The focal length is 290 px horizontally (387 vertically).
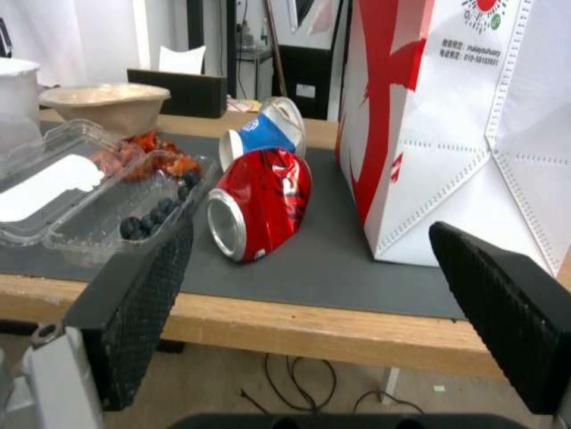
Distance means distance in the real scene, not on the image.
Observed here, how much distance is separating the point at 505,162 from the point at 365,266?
143 mm

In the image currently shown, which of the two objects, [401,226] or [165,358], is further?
[165,358]

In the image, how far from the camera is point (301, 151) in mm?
444

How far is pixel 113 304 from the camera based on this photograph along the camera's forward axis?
73 millimetres

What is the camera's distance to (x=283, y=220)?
1.030ft

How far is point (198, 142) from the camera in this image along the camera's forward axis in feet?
1.862

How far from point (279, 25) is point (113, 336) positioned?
284.8cm

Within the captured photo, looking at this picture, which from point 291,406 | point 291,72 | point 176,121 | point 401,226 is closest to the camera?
point 401,226

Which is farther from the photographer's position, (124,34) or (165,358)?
(165,358)

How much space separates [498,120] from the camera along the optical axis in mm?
245

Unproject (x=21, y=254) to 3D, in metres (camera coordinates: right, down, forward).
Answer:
(-0.248, 0.028, 0.269)

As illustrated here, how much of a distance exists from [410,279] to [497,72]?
6.02 inches

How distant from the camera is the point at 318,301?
252 mm

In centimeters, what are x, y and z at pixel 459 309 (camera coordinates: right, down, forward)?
(15.4, 6.4, 25.3)

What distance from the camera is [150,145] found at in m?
0.462

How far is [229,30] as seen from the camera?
1.274m

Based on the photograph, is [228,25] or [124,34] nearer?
[124,34]

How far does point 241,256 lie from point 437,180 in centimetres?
19.5

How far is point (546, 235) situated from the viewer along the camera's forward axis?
271 mm

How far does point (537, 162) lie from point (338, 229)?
19.4cm

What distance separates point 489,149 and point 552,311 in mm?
225

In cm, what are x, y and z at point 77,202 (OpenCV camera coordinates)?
(-21.1, -0.9, 29.1)

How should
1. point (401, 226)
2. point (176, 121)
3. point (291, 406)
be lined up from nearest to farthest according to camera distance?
point (401, 226) → point (176, 121) → point (291, 406)
